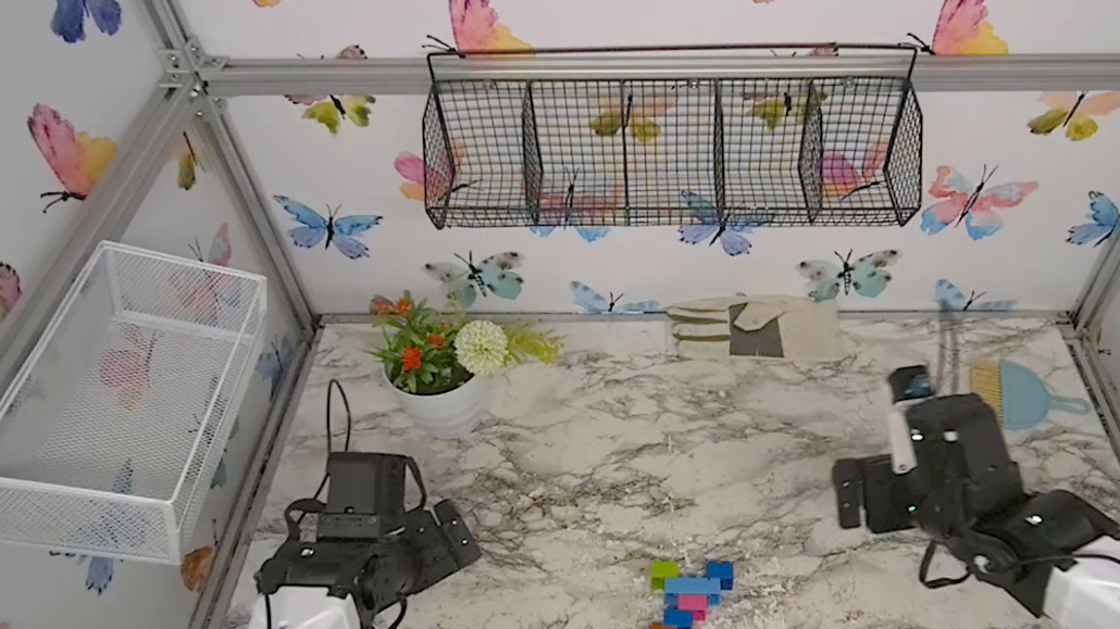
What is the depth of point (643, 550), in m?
0.990
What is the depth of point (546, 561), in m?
0.980
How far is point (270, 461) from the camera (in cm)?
113.3
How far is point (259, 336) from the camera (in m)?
0.794
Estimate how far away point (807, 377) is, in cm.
116.7
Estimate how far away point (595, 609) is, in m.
0.941
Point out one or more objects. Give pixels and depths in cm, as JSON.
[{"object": "folded beige cloth", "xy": [771, 327], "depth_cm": 122.2}, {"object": "potted flower plant", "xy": [436, 365], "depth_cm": 97.9}]
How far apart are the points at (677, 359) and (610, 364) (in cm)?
9.8
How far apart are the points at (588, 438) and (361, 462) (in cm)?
47.5
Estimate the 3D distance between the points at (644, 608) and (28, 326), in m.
0.645
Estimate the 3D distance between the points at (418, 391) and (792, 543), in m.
0.487
